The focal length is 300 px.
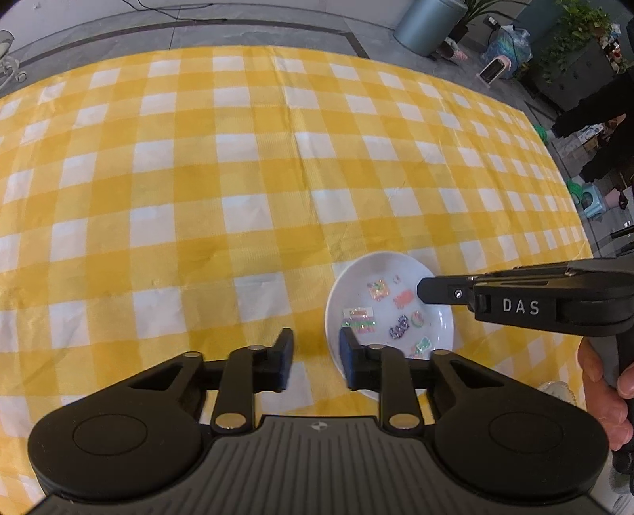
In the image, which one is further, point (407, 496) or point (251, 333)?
point (251, 333)

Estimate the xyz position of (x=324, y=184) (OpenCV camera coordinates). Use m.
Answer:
(0.005, -0.060, 0.214)

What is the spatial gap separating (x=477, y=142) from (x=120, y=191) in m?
0.385

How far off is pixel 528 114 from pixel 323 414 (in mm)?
2397

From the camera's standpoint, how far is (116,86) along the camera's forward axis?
0.604 feet

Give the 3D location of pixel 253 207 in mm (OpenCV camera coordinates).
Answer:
(-43, -38, 190)

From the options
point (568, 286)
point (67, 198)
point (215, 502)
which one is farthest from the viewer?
point (67, 198)

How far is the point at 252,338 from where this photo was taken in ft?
0.540

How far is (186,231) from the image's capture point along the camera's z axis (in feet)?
0.561

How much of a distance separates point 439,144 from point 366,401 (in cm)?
26.3

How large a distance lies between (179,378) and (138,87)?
0.251m

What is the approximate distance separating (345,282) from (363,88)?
219mm

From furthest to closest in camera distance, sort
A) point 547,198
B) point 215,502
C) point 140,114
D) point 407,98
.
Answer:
1. point 547,198
2. point 407,98
3. point 140,114
4. point 215,502

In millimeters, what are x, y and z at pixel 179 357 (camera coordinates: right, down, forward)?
(-48, 32, 91)

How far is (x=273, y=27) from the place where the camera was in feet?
2.984

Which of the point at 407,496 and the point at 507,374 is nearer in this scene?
the point at 407,496

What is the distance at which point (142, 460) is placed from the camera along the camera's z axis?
4.1cm

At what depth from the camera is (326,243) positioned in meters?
0.200

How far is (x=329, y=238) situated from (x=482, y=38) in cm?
248.2

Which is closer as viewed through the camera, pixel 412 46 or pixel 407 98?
pixel 407 98

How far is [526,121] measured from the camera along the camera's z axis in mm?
438

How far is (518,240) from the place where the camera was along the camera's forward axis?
279 millimetres

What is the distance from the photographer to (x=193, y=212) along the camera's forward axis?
0.578 ft
